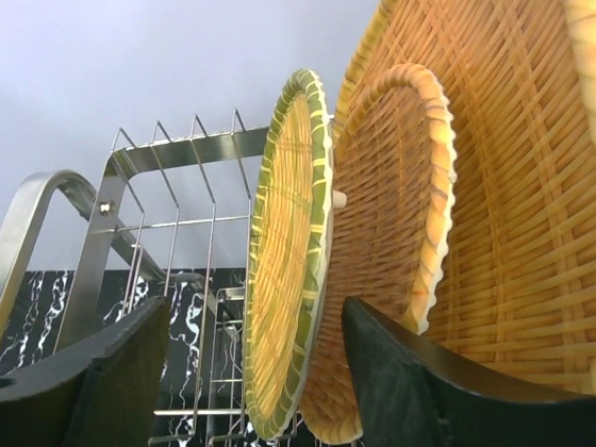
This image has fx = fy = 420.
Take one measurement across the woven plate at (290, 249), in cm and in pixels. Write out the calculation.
Physical size ≈ 15.1 cm
Edge pixels: (274, 436), (303, 70)
Size in pixels = √((303 − 274)² + (436 − 70)²) = 367 px
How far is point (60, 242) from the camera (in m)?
0.670
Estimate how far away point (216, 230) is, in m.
0.596
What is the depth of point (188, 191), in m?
0.522
